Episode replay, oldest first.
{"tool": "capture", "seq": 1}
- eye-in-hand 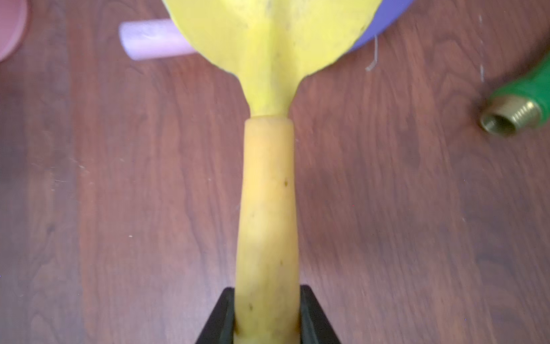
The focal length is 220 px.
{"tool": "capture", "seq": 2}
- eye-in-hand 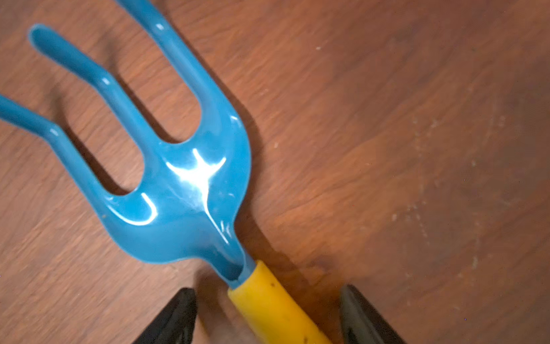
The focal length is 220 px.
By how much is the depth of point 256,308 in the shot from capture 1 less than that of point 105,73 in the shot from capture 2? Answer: 2.5 centimeters
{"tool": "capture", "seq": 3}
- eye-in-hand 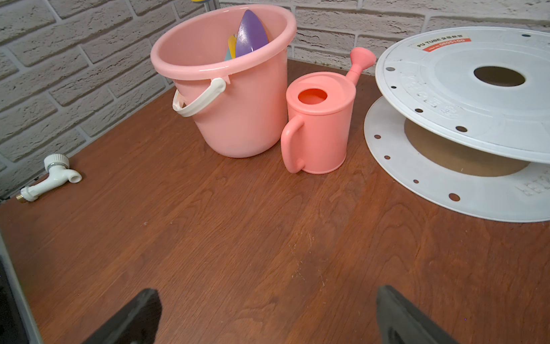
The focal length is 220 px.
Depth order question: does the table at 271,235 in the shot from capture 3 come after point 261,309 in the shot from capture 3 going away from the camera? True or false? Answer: True
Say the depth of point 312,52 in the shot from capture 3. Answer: 59.5 centimeters
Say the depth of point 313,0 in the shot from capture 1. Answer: 9.6 centimeters
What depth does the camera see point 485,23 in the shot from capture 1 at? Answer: 15.5 centimeters
